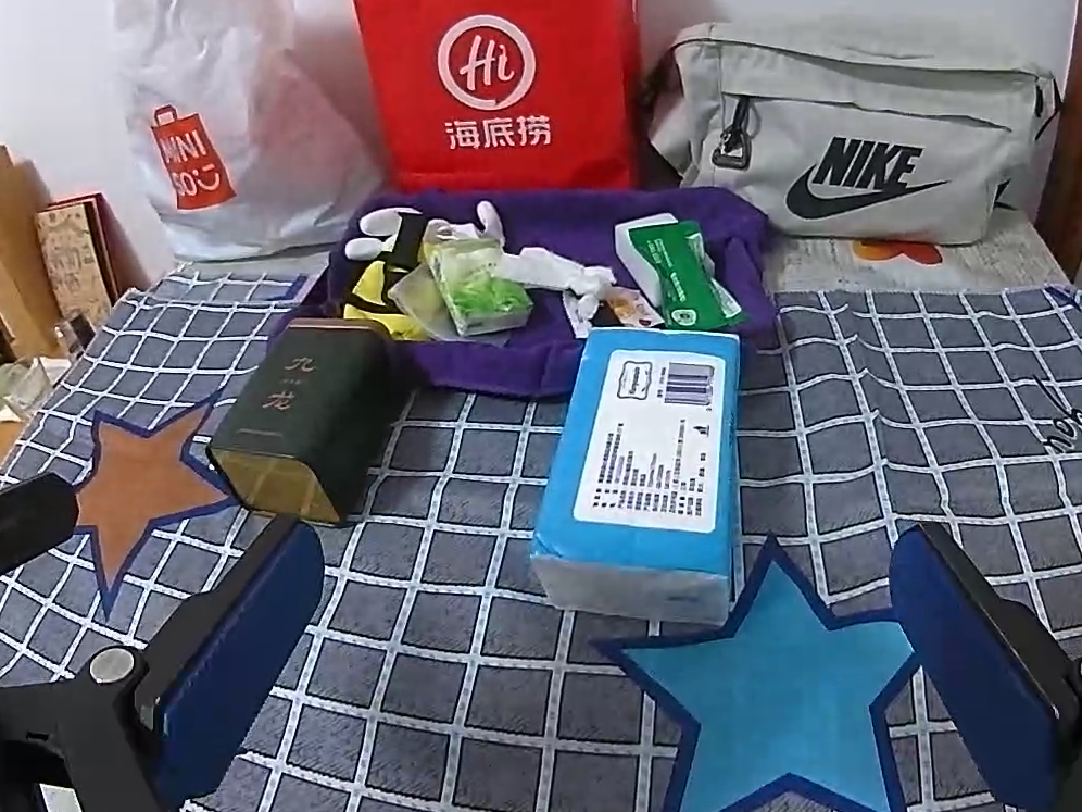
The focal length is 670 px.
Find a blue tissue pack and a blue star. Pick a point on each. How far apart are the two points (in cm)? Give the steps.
Blue tissue pack: at (644, 462), depth: about 31.6 cm
Blue star: at (784, 700), depth: about 26.6 cm
Gap across the image: about 12.4 cm
Depth gap = 31.6 - 26.6 = 5.0 cm
Distance = sqrt(gap across the image^2 + depth gap^2) = sqrt(12.4^2 + 5.0^2) = 13.4 cm
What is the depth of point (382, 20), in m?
0.507
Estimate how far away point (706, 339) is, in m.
0.381
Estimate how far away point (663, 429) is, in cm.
33.2
